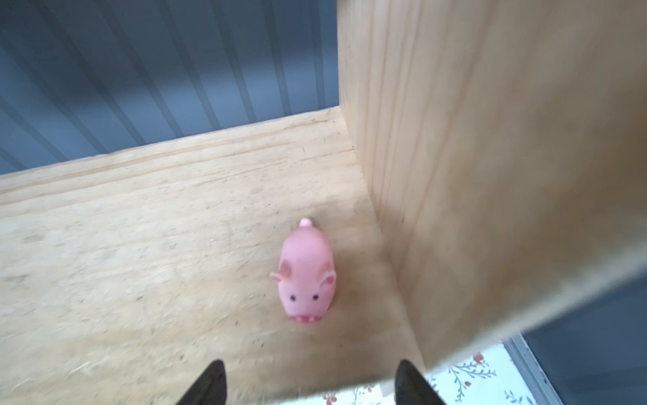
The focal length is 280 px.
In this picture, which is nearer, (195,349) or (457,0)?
(457,0)

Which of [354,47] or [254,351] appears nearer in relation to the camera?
[254,351]

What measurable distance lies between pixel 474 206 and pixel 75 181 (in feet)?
0.94

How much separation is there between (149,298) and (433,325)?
158 millimetres

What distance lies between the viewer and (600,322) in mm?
263

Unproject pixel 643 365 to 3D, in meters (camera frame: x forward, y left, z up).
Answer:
(0.236, -0.258, -0.124)

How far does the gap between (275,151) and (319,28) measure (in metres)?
0.23

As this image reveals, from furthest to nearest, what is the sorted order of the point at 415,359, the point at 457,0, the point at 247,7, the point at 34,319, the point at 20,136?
the point at 20,136 → the point at 247,7 → the point at 34,319 → the point at 415,359 → the point at 457,0

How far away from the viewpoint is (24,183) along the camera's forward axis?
0.23m

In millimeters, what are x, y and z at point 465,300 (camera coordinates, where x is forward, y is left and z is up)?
(86, -43, -28)

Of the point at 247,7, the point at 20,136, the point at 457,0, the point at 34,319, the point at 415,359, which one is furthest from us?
the point at 20,136

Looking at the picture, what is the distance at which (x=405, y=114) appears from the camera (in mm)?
108

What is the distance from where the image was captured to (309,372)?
0.14m

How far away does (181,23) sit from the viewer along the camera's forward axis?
0.33 m

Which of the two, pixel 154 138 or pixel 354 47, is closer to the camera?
pixel 354 47

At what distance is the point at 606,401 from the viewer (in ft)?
0.91

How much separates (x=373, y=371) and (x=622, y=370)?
0.27 metres

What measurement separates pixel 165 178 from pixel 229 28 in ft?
0.72

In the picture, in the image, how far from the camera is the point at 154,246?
185 mm

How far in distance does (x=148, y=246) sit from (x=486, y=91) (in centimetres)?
20.3

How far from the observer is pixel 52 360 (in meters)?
0.15

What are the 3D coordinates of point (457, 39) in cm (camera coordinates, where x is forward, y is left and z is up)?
(6.9, -3.1, 3.5)

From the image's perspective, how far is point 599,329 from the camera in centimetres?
26.5
